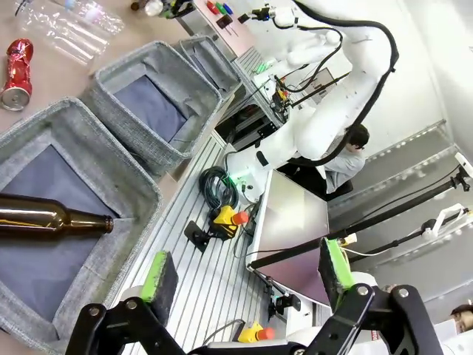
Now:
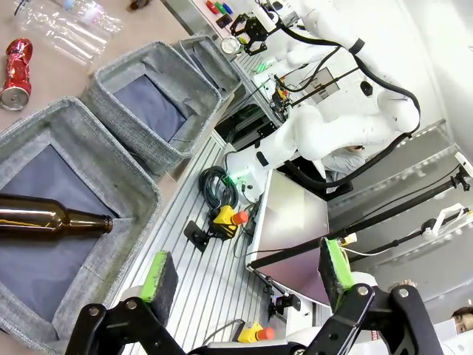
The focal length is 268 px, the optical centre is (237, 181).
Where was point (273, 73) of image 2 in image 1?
[274, 74]
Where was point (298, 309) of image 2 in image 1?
[298, 309]
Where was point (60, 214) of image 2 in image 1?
[61, 215]
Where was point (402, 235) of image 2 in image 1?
[402, 235]
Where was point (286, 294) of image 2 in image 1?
[286, 294]
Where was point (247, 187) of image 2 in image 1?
[247, 187]
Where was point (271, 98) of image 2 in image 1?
[271, 99]
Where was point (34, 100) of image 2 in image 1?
[35, 101]
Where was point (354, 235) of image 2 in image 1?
[354, 235]
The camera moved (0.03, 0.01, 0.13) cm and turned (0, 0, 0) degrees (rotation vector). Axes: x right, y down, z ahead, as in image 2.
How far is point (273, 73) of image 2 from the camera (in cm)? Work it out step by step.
Same point in image 1: (274, 74)
Lens distortion: too large to triangulate
Depth by eye ~ 189.9 cm
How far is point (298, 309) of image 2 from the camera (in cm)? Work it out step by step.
Same point in image 1: (298, 309)
Lens distortion: too large to triangulate
Depth by eye ~ 81.9 cm
